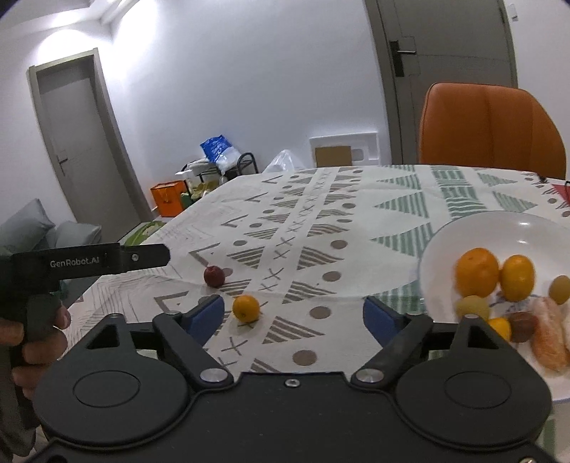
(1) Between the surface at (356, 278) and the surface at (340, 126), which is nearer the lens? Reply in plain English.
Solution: The closer one is the surface at (356, 278).
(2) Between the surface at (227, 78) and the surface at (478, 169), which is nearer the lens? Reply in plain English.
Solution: The closer one is the surface at (478, 169).
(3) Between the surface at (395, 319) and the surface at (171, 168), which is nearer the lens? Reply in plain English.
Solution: The closer one is the surface at (395, 319).
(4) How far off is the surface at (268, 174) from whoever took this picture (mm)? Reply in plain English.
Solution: That's 584 millimetres.
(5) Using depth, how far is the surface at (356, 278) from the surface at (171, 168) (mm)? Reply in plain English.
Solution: Around 2548 millimetres, point to point.
